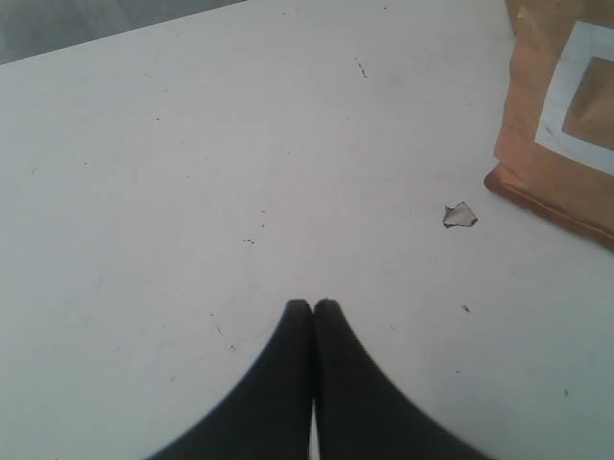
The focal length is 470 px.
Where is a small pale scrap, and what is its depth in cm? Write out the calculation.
Pixel: (459, 216)
Edges: (444, 215), (473, 214)
Span in pixels = √((473 - 444)² + (215 - 214)²) = 29 px
Actual span ≈ 1.9 cm
Distance = focal length · actual span / span in pixels = 470 · 1.9 / 29 = 30.8 cm
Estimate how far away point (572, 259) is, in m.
0.28
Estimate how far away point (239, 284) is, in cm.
30.8
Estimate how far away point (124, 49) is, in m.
0.63
